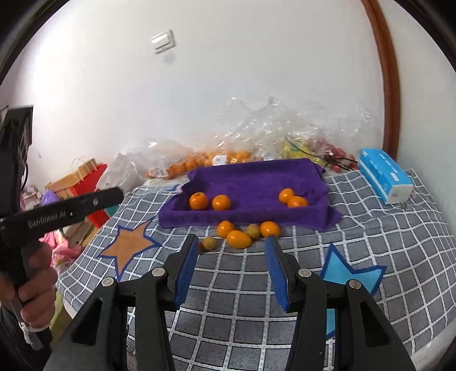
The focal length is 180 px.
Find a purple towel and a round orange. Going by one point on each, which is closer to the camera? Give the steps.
Purple towel: pixel (254, 186), depth ≈ 44.2 cm
Round orange: pixel (198, 201), depth ≈ 38.7 cm
Compare the depths: 38.7 < 44.2
Closer: round orange
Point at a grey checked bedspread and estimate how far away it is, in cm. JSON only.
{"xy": [230, 324], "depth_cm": 18.5}
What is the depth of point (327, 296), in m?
0.061
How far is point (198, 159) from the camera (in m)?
0.625
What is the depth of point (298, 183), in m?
0.407
